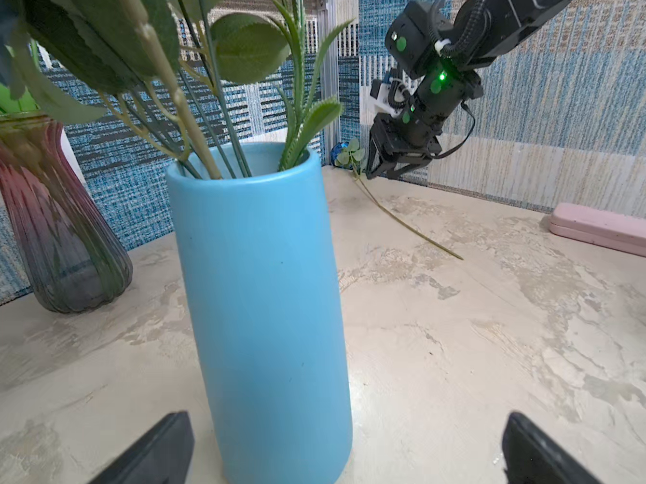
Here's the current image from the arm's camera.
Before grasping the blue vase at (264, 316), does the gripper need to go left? Yes.
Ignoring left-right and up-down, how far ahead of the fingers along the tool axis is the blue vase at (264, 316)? Close to 2.5 in.
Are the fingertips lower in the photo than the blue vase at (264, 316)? Yes.
